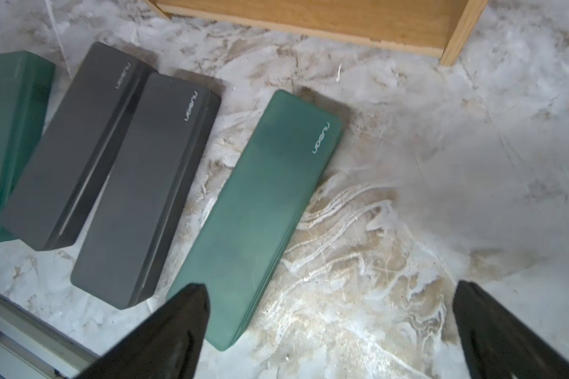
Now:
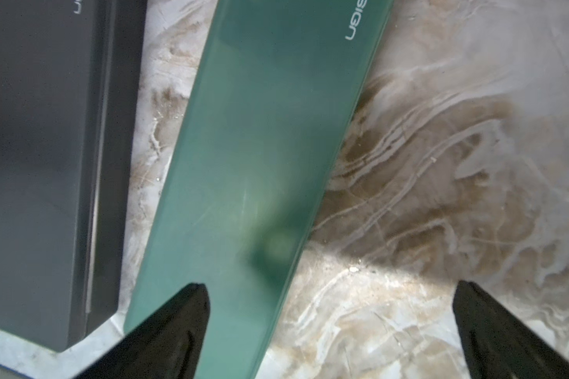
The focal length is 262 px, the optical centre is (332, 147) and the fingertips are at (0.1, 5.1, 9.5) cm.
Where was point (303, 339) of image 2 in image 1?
[269, 325]
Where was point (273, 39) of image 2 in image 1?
[279, 147]
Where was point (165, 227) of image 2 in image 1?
[201, 245]
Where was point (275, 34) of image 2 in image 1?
[280, 145]
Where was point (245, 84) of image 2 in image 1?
[262, 167]
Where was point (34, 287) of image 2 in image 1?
[117, 267]
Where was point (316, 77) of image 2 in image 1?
[296, 169]
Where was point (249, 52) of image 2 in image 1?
[267, 151]
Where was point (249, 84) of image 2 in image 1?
[264, 167]
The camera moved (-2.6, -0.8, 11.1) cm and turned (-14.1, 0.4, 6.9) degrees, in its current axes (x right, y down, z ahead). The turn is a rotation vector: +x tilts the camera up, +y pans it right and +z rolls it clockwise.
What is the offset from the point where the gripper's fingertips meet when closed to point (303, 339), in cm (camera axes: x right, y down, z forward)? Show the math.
Match in image 1: (269, 325)
Lens distortion: small
With the camera's turn undone = (269, 325) rotated by (14.1, -0.4, -6.9) degrees = (291, 248)
Disparity in y = 248 − 339 = -91 px
Pixels from centre = 248 − 147 = 101 px
Depth = (focal length × move down − pixels from centre × move ahead) / disparity = (262 × (-0.8) − 101 × 11.1) / (-91) = (-209.6 − 1121.1) / (-91) = -1330.7 / (-91) = 14.6 cm
Right of the camera ≈ -1.6 cm
Down from the camera ≈ 10.0 cm
From the fingertips = (right, down, depth) − fingertips = (-1.6, 10.0, 14.6) − (0.1, 5.1, 9.5) = (-1.7, 4.9, 5.1) cm
Between the fingers? no
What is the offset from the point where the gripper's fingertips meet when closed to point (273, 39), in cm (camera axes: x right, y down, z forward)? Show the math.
Match in image 1: (279, 147)
Lens distortion: small, but non-square pixels can throw off triangulation
Estimated depth ≈ 10.7 cm
Right of the camera ≈ -2.4 cm
Down from the camera ≈ -4.1 cm
From the fingertips = (right, down, depth) − fingertips = (-2.4, -4.1, 10.7) − (0.1, 5.1, 9.5) = (-2.5, -9.2, 1.2) cm
Between the fingers? no
